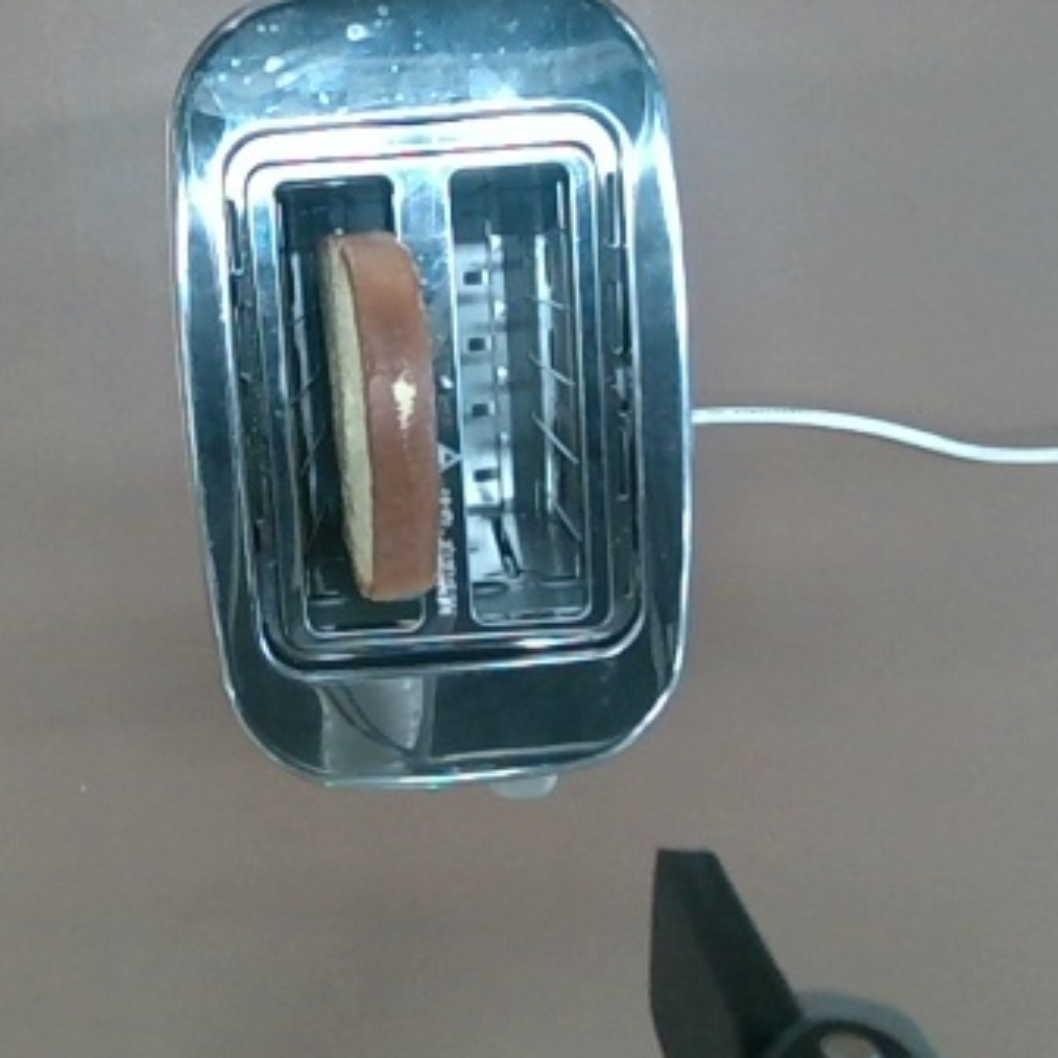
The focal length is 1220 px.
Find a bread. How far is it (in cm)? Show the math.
Pixel: (377, 336)
Endpoints: (369, 232), (400, 600)
Apparent size = √((400 − 369)² + (600 − 232)²) = 369 px
Physical size ≈ 10.2 cm
Depth = focal length × physical size / apparent size = 1220 × 10.2 / 369 = 33.7 cm
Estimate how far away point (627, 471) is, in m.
0.377
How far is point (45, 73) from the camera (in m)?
0.532
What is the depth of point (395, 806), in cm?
58.0
